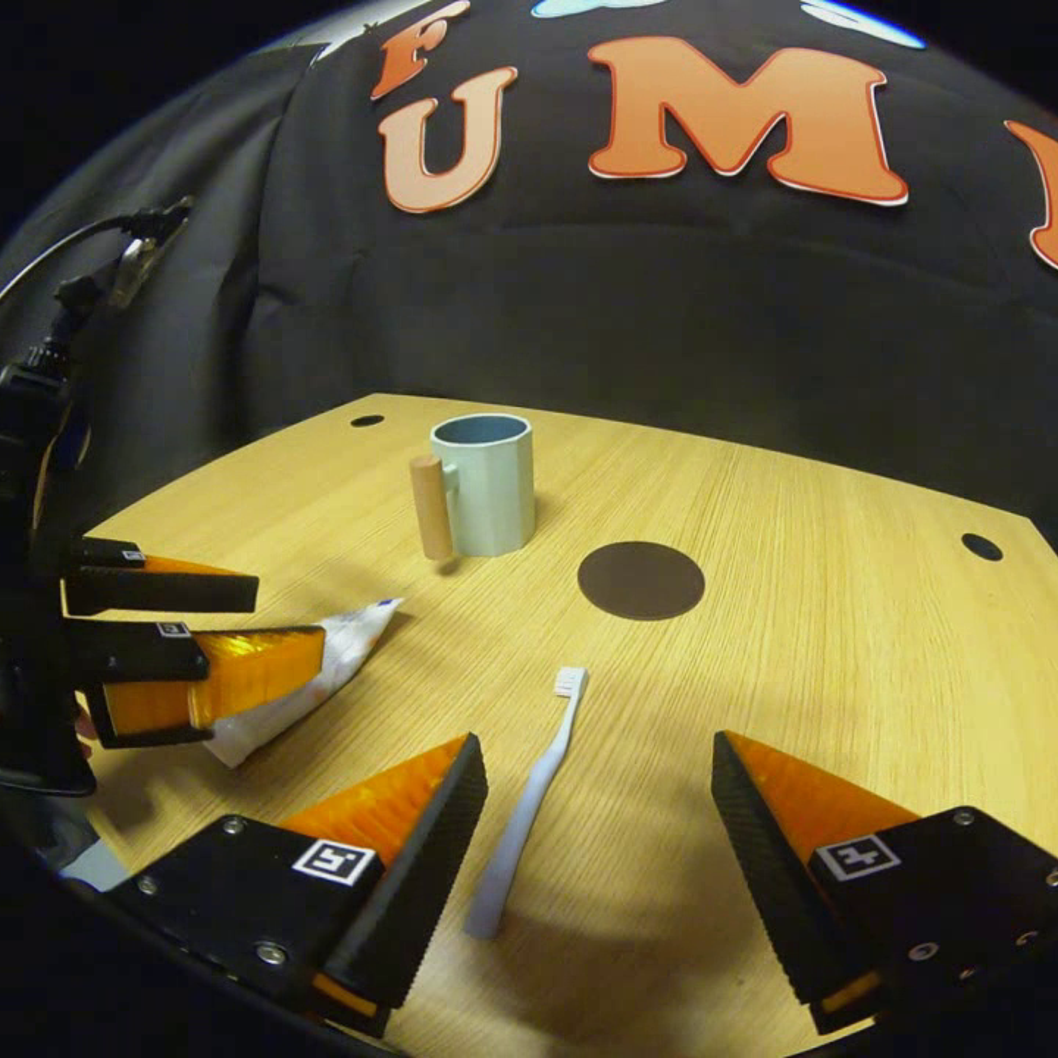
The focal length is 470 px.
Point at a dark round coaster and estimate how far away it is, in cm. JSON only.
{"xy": [642, 582], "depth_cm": 32.3}
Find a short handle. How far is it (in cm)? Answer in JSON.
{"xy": [428, 468], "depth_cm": 27.6}
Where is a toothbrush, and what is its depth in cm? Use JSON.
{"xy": [492, 891], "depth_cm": 13.5}
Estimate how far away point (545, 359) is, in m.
0.634
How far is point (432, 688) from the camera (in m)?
0.237
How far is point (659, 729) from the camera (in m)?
0.218
